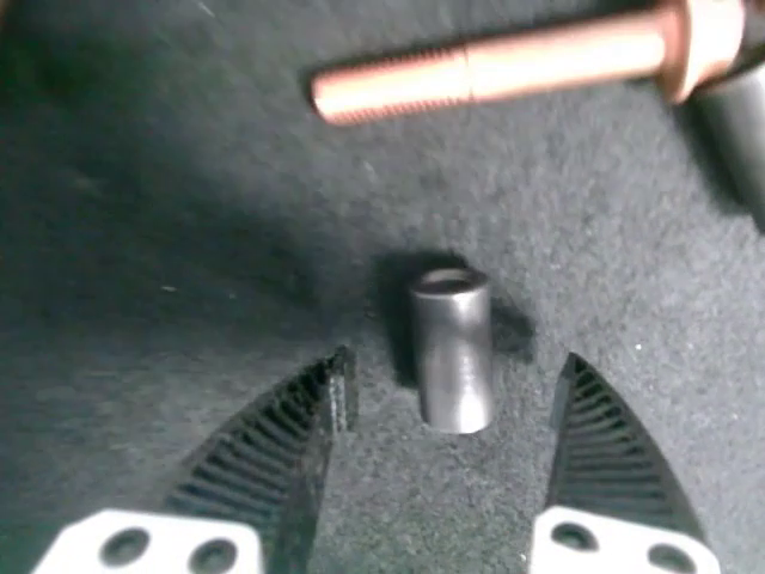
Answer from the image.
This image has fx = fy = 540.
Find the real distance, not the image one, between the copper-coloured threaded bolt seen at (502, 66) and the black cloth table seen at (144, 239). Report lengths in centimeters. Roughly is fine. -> 9 cm
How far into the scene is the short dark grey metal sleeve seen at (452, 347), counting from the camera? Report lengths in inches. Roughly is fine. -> 5 in
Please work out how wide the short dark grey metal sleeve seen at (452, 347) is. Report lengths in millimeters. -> 18 mm
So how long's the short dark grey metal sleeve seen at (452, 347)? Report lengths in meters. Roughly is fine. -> 0.04 m
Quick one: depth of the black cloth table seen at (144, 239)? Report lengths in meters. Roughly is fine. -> 0.14 m
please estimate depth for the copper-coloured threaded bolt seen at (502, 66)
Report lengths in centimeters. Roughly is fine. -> 11 cm
